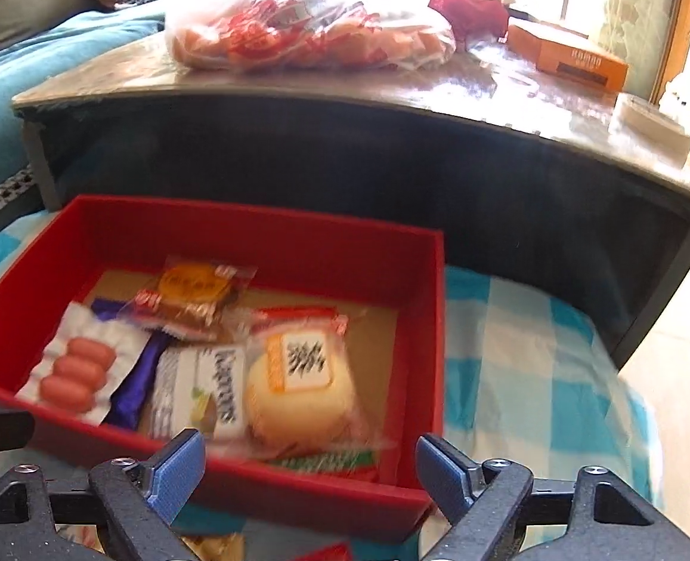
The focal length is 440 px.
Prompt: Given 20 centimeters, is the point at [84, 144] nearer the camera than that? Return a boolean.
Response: false

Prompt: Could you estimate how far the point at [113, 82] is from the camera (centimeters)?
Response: 31.3 centimeters

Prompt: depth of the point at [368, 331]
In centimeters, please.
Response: 30.7 centimeters

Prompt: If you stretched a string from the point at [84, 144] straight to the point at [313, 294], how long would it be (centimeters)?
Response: 25.1 centimeters

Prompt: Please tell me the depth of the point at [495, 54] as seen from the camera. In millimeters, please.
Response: 491 millimeters

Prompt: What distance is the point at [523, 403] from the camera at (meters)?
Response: 0.265 meters

